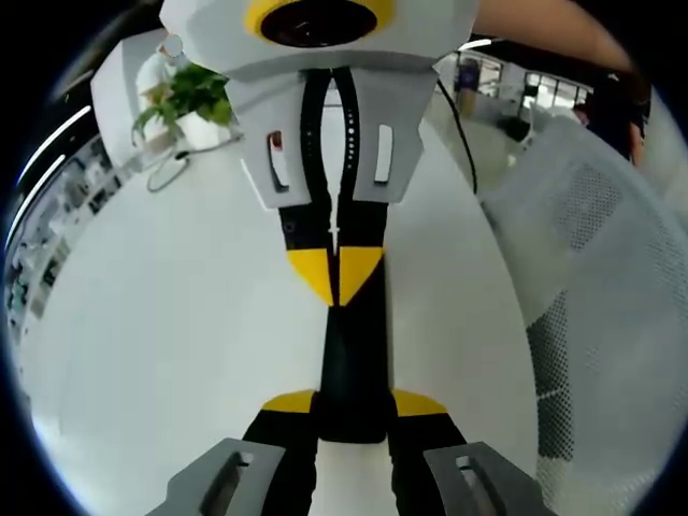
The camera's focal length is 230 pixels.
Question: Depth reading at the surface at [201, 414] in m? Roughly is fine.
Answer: 0.11m

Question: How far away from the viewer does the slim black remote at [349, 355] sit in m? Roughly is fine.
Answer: 0.13m

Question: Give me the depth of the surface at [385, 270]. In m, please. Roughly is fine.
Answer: 0.18m

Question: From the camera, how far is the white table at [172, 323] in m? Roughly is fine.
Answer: 0.15m

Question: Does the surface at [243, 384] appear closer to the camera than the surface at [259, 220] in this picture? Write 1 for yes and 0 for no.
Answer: 1

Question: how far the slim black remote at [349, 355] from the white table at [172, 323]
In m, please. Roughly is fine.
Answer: 0.16m

